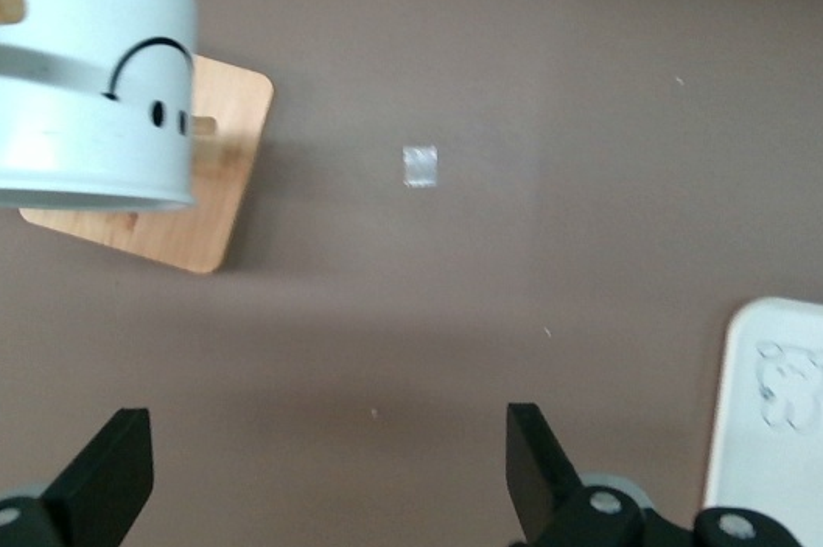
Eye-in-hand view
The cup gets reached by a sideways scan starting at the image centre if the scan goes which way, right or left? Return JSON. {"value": "left"}
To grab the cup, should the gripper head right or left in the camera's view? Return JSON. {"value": "left"}
